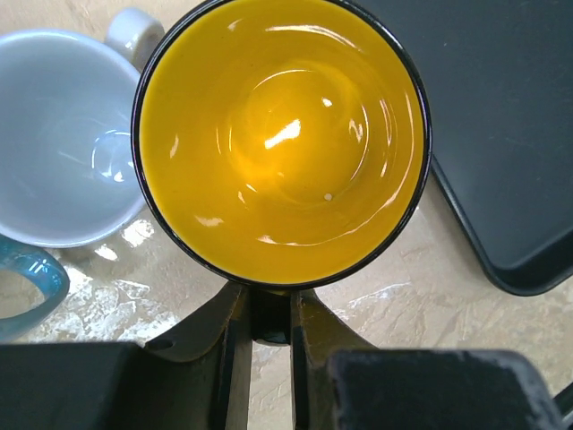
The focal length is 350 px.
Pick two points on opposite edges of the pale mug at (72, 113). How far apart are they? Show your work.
True span ≈ 8.5 cm
Opposite edges: (72, 32), (72, 246)
Span in pixels = 246 − 32 = 214 px
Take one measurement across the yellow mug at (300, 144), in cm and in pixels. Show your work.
True span ≈ 8.8 cm
Opposite edges: (132, 144), (430, 144)
Span in pixels = 430 − 132 = 298 px
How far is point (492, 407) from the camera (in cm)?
3.0
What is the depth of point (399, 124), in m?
0.111
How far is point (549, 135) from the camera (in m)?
0.267
